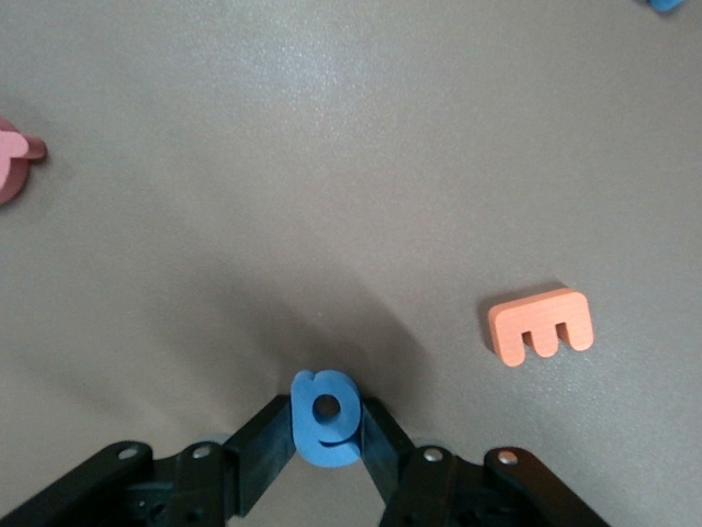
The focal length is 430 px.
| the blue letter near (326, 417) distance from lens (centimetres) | 15 |
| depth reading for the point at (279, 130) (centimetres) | 14 |
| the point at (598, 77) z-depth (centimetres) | 14 |
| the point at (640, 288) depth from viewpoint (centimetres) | 15 |
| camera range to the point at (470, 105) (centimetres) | 14 |
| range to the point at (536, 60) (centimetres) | 14 |
